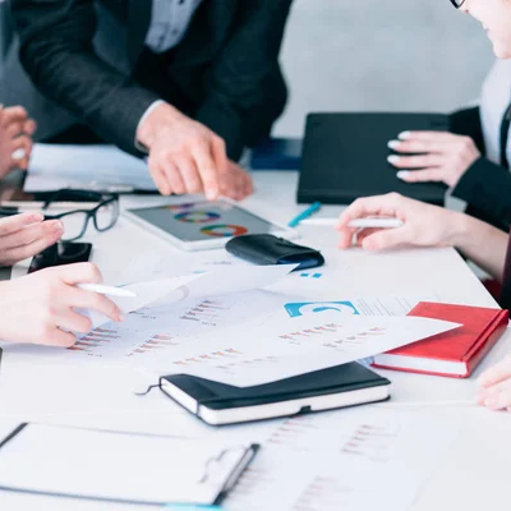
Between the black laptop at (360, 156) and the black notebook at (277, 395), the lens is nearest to the black notebook.
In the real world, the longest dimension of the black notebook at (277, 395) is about 0.2 metres.
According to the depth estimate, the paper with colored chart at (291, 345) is 1.3 metres from the camera.
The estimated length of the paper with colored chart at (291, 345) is 0.3 metres.
